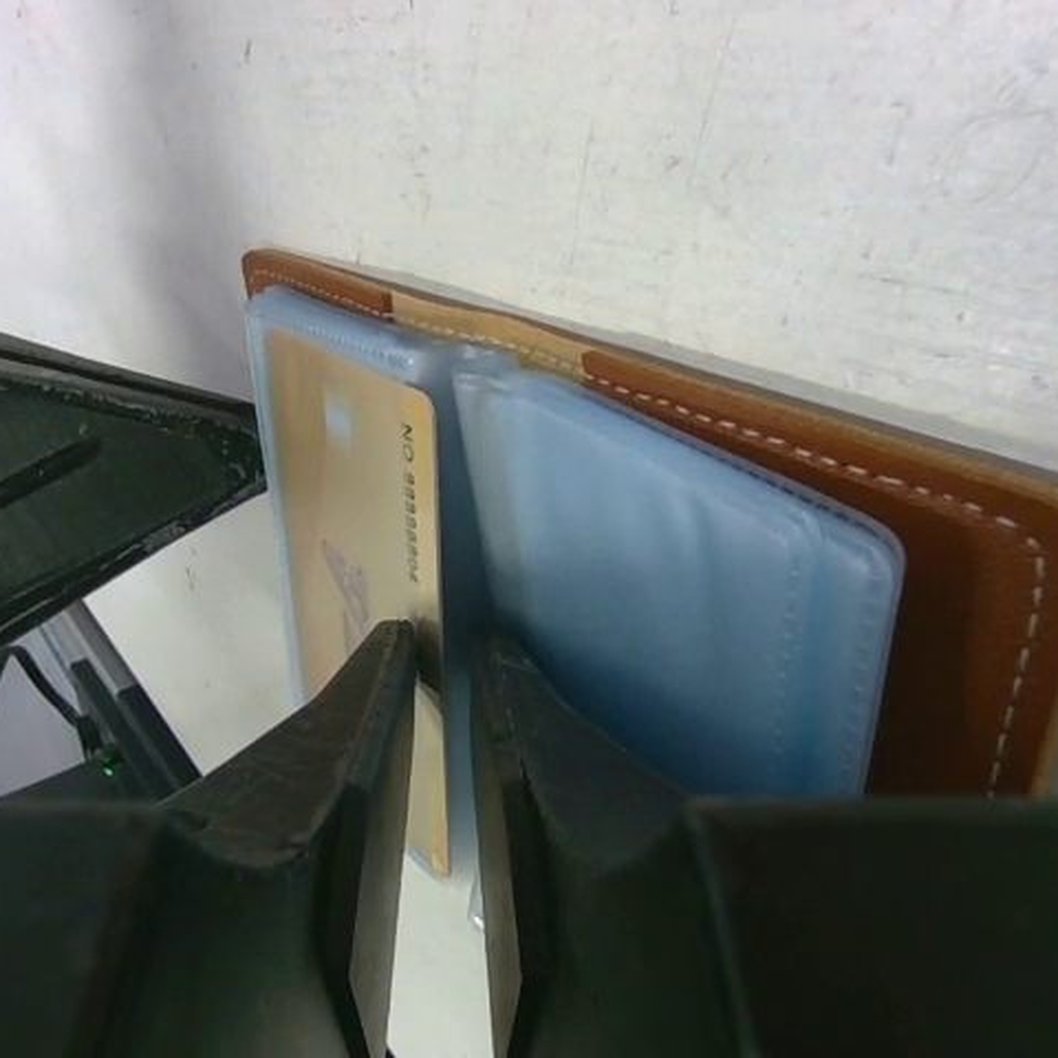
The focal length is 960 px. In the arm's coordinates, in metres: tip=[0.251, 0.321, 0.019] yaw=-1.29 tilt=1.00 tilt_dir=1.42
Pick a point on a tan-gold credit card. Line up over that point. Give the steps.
Tan-gold credit card: at (353, 424)
Going straight down, the gripper lands at: (440, 644)
Offset right in the image: about -0.023 m
Offset up in the image: about 0.029 m
Image right, in the arm's axes = (cos(yaw), sin(yaw)) = (cos(-1.29), sin(-1.29)) = (0.277, -0.961)
Image up, in the arm's axes = (-sin(yaw), cos(yaw)) = (0.961, 0.277)
Move = offset right * image right + offset up * image up = -0.023 * (0.277, -0.961) + 0.029 * (0.961, 0.277) = (0.021, 0.030) m
Goal = tip + move = (0.251, 0.321) + (0.021, 0.030) = (0.272, 0.351) m
Length of the move = sqrt(0.021^2 + 0.030^2) = 0.037 m
Lined up to begin with (within 0.02 m)? 0.037 >= 0.02, so no
